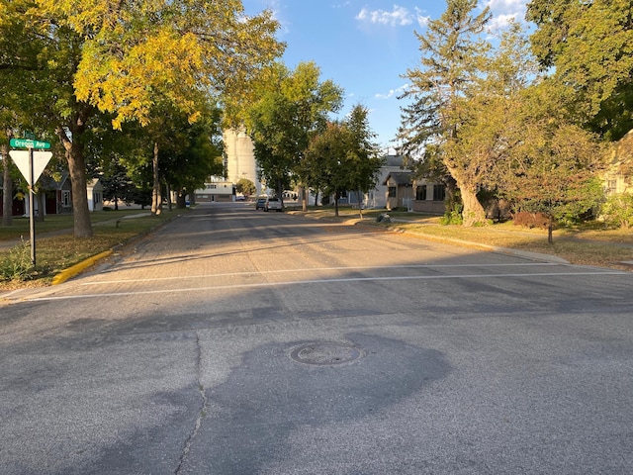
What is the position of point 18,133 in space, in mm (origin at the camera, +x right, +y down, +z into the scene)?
(-10696, -3743, 16703)

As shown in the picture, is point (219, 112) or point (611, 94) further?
point (611, 94)

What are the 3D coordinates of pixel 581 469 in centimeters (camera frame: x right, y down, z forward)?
(169, 148, 298)

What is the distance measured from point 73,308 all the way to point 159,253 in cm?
732

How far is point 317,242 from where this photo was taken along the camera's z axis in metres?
17.6

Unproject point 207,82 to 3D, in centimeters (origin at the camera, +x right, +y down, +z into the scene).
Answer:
(-298, -422, 1270)

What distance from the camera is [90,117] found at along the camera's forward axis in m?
17.0

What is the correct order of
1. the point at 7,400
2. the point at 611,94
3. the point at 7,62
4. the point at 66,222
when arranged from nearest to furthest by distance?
the point at 7,400
the point at 7,62
the point at 611,94
the point at 66,222

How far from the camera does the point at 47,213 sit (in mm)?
44312

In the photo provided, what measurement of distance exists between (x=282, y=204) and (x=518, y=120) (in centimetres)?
3749

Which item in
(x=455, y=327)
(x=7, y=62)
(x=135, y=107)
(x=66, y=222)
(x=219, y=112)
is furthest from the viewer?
(x=66, y=222)

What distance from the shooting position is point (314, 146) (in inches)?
1412

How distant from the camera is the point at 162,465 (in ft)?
10.0

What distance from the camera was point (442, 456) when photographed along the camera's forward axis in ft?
10.3

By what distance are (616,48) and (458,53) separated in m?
8.99

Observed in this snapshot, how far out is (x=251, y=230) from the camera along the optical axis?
79.7 feet

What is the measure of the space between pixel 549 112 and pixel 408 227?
8.48 metres

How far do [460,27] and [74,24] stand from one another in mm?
25408

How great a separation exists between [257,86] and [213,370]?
11.1 metres

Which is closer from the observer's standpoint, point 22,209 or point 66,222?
point 66,222

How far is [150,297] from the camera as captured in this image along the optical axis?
828 cm

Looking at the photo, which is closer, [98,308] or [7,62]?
[98,308]

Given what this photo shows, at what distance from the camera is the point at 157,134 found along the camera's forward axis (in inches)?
1004
